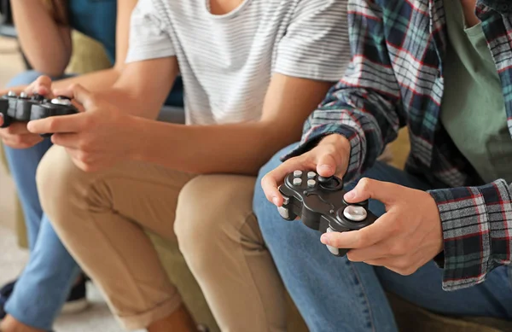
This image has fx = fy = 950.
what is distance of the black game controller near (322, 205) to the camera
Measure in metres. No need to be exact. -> 1.31 m
